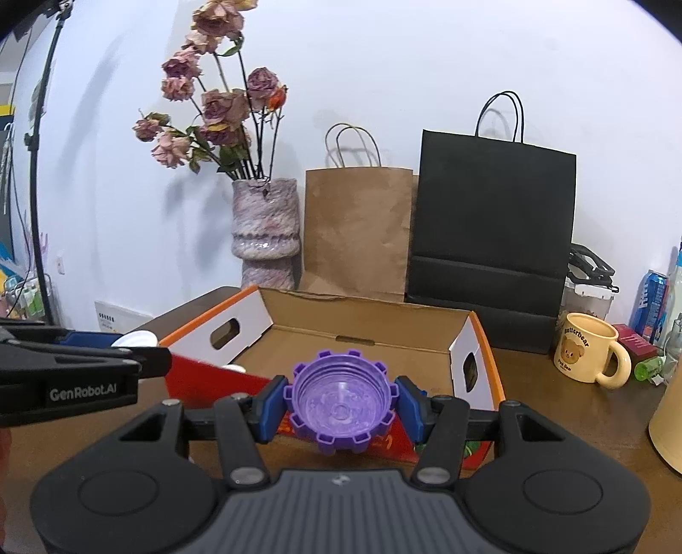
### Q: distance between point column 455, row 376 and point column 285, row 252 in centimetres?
Approximately 36.3 cm.

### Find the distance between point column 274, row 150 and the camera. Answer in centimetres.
Somewhere near 56.2 cm.

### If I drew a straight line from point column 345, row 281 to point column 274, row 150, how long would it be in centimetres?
About 29.9 cm, straight-line.

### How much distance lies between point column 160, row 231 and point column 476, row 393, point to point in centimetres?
Just about 87.0 cm.

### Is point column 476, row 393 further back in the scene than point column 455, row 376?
nope

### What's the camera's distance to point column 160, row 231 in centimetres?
That's 77.7 cm.

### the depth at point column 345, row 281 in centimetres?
56.6 cm or so.

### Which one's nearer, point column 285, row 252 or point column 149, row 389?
Point column 149, row 389 is the nearer one.

